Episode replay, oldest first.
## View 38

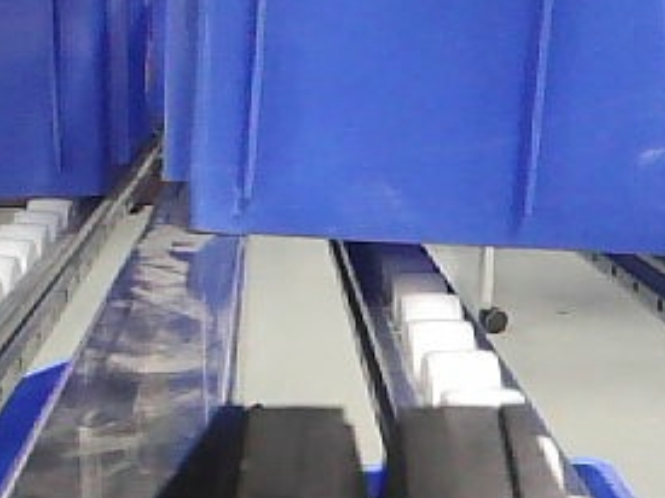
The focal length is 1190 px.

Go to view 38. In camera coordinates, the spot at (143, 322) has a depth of 331 mm.
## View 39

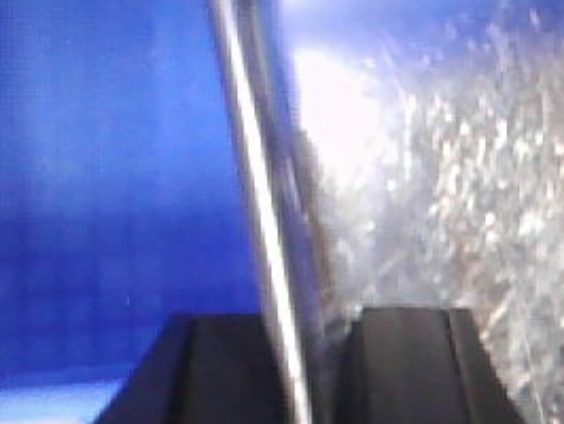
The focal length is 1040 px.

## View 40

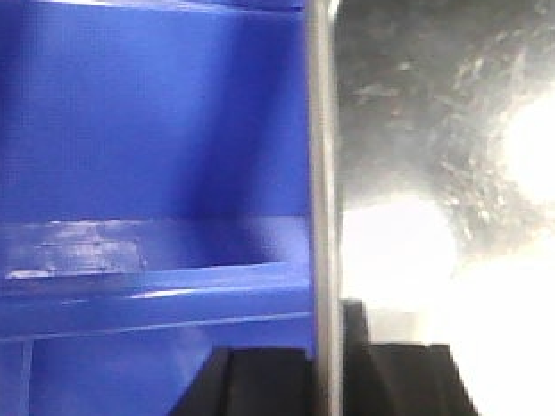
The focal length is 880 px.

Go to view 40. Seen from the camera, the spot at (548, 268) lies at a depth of 175 mm.
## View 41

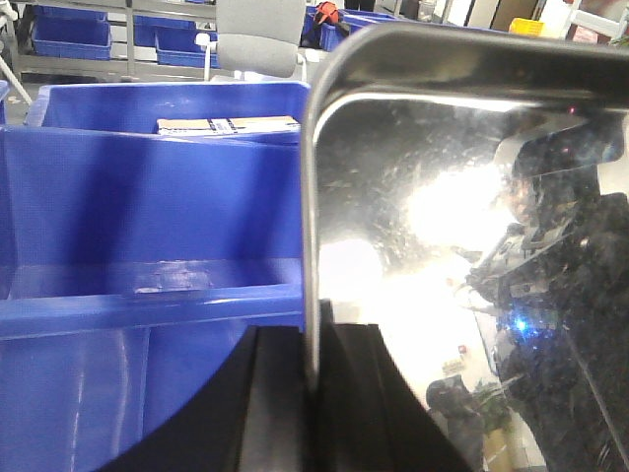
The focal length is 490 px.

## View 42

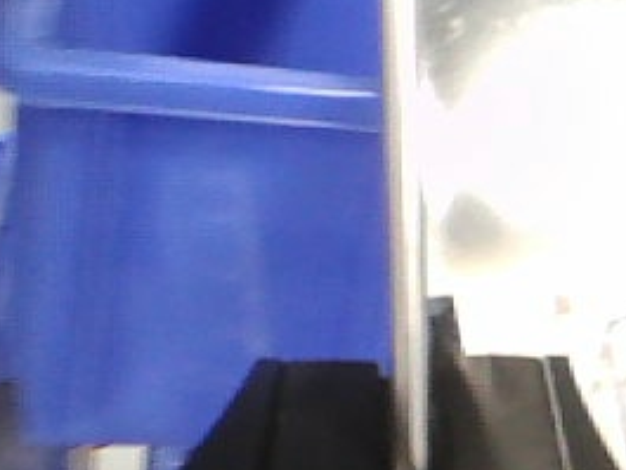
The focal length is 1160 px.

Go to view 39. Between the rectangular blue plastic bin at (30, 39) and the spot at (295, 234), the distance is 550 mm.
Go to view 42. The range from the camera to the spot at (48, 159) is 423 mm.
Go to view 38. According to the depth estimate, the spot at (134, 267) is 395 mm from the camera.
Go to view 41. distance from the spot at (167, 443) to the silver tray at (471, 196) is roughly 158 mm
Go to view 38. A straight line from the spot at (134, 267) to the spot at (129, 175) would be 340 mm long.
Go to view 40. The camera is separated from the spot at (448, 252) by 169 mm.
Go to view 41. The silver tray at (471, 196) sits 198 mm from the camera.
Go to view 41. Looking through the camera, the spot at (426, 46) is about 158 mm away.
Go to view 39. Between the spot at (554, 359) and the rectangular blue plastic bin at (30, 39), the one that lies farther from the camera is the rectangular blue plastic bin at (30, 39).
